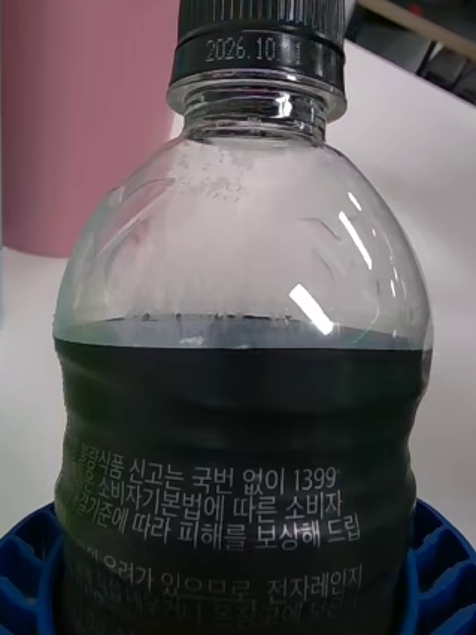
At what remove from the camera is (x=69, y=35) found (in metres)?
0.292

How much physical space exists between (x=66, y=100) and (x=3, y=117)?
4.0 centimetres

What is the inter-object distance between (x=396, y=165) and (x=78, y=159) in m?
0.377

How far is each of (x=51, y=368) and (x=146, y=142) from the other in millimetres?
155

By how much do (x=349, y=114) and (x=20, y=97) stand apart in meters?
0.441

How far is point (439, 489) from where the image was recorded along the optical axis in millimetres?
364

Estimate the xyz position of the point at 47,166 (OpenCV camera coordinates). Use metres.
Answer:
(-0.116, -0.092, 0.354)

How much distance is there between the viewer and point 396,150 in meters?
0.639

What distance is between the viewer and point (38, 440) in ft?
1.054

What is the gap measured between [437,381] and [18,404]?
0.284m

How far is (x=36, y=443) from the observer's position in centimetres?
32.0

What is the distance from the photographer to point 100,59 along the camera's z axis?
1.007 feet

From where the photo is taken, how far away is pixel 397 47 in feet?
4.952

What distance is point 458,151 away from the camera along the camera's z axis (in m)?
0.671

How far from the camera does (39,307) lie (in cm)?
38.1

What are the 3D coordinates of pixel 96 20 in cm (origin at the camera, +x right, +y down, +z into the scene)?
(-7.1, -14.9, 29.0)

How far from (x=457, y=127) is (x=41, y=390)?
1.973 feet

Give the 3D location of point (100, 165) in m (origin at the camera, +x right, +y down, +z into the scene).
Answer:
(-0.086, -0.095, 0.364)
